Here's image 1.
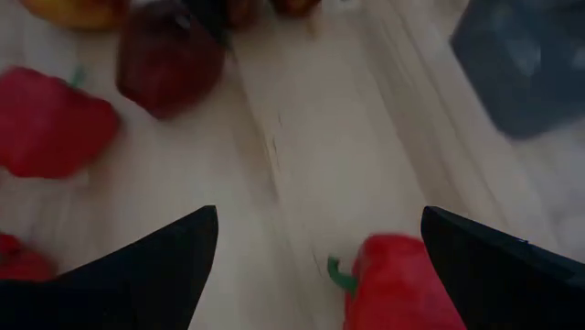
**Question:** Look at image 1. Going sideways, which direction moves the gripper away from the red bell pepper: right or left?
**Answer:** right

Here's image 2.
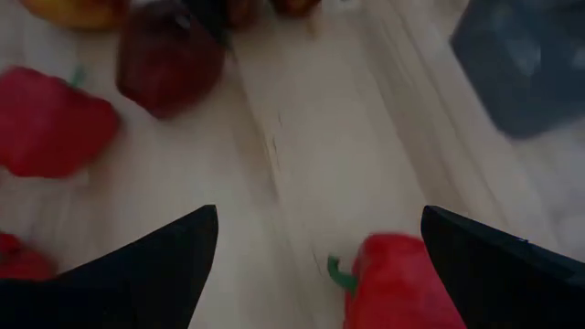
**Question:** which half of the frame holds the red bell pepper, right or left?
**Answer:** left

